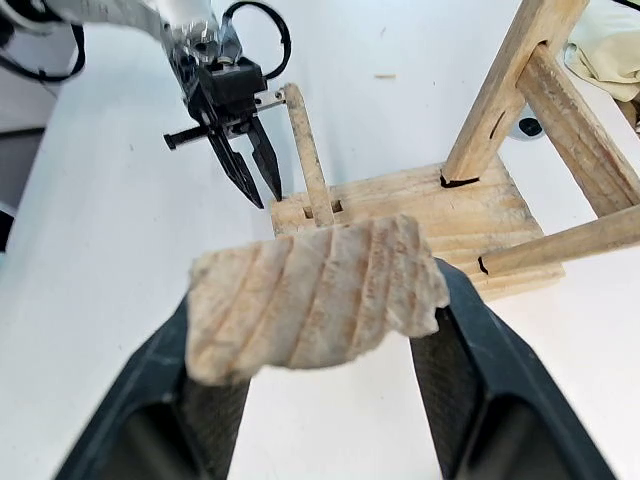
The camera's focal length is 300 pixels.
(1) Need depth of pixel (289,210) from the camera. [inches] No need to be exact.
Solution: It's 11 inches away.
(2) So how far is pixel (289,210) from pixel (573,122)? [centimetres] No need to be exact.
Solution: Around 21 centimetres, point to point.
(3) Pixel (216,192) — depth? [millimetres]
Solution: The camera is 312 millimetres from pixel (216,192).
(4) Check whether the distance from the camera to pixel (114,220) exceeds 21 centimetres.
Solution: Yes.
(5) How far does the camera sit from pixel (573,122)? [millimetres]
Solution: Pixel (573,122) sits about 164 millimetres away.
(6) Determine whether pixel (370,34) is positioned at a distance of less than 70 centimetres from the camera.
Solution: Yes.
